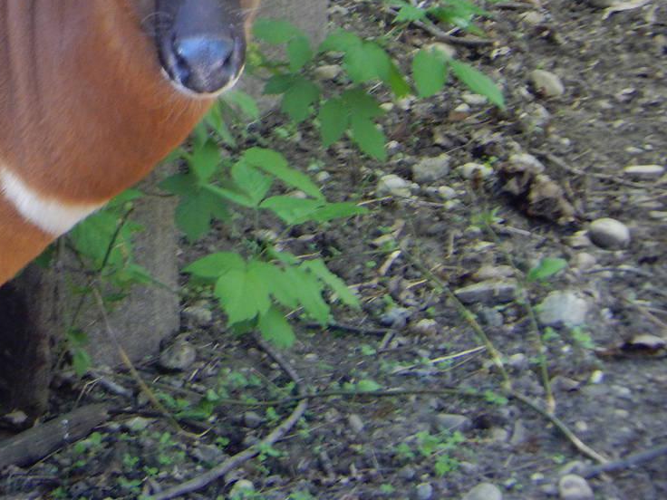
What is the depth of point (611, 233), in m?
13.682
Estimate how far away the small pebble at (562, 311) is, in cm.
1250.0
